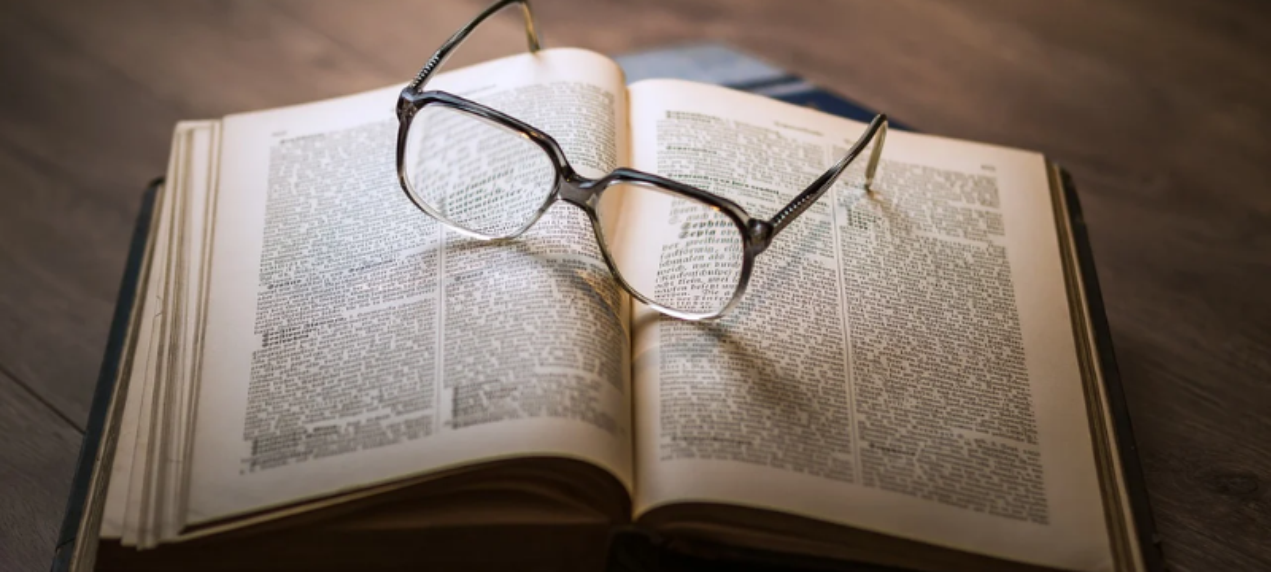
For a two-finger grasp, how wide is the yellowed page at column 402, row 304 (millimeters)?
Around 142 millimeters, I'd say.

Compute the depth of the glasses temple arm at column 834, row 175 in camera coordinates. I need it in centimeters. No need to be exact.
Estimated at 52 centimeters.

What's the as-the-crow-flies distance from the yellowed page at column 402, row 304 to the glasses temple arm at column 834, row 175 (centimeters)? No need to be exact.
Around 16 centimeters, point to point.

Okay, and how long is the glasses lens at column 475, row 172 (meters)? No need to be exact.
Probably 0.06 meters.

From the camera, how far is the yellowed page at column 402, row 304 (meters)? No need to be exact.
That's 0.51 meters.

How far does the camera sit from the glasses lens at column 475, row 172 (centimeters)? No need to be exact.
Around 55 centimeters.

